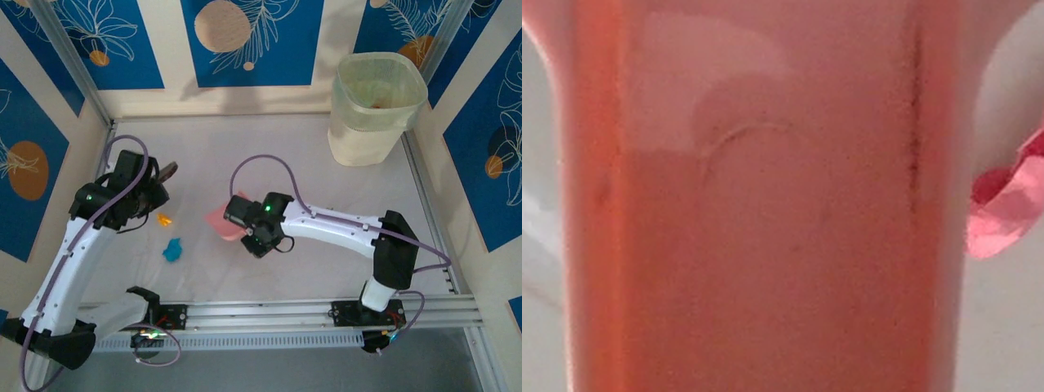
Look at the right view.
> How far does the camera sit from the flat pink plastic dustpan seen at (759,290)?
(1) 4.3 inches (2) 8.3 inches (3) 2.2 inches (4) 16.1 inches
3
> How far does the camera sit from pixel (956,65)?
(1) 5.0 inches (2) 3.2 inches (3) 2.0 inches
3
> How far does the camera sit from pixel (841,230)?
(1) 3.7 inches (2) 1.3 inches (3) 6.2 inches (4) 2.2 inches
4
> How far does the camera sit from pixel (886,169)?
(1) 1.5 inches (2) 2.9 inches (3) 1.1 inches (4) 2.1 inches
4
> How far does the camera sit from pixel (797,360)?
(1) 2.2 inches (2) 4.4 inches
1
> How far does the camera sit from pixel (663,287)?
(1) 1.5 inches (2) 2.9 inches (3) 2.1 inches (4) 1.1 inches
3
